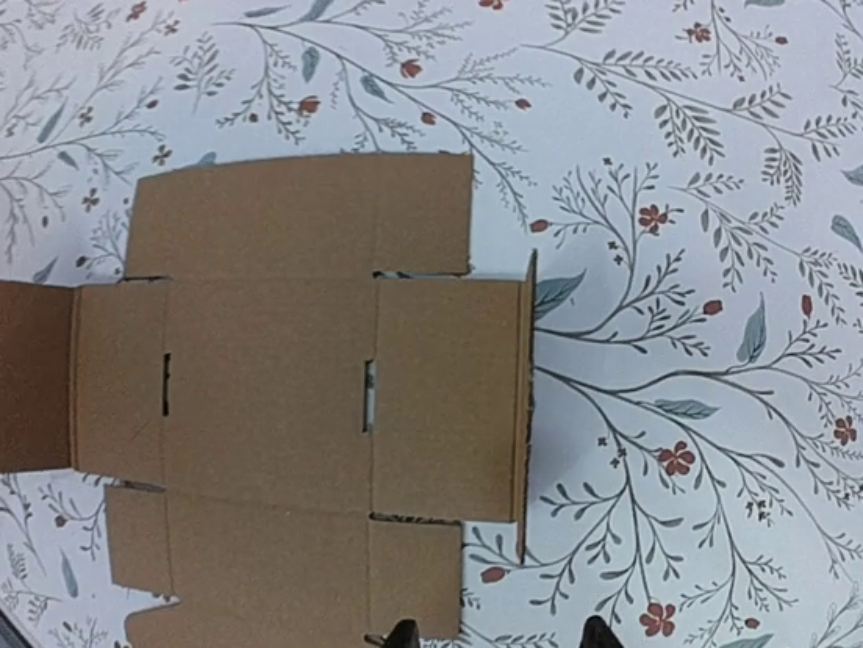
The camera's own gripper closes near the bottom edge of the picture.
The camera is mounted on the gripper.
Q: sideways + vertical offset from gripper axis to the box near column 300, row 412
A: Move the gripper 8.6 cm to the left and 2.6 cm down.
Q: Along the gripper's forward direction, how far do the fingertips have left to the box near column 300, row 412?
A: 13.4 cm in the pointing direction.
